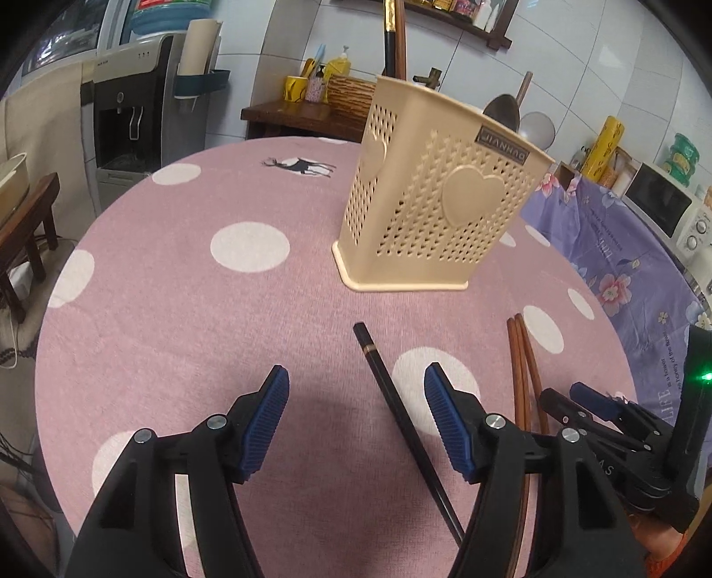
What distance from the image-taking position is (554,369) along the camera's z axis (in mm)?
219

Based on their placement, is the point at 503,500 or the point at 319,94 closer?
the point at 503,500

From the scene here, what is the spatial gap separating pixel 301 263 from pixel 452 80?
1.141 meters

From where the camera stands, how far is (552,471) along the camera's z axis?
2.01 inches

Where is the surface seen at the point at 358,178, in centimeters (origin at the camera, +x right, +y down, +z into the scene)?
(0.1, -8.7, 18.5)

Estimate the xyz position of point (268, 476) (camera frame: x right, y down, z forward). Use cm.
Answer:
(-4.4, 9.0, 11.0)

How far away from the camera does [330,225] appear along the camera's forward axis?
0.884ft

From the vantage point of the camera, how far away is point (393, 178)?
0.147m

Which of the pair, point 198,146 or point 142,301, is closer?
point 142,301

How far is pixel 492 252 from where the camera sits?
342mm

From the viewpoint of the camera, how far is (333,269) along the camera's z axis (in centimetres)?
22.5

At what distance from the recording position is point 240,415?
7.7 centimetres

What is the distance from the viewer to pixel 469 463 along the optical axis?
62 millimetres

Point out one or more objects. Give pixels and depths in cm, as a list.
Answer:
- pink dotted tablecloth (178, 311): 15.6 cm
- black chopstick (396, 400): 15.5 cm

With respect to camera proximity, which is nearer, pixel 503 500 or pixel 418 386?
pixel 503 500

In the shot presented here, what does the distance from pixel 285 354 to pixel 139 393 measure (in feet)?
0.316

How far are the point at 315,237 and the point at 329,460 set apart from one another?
0.192 meters

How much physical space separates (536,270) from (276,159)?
430 mm
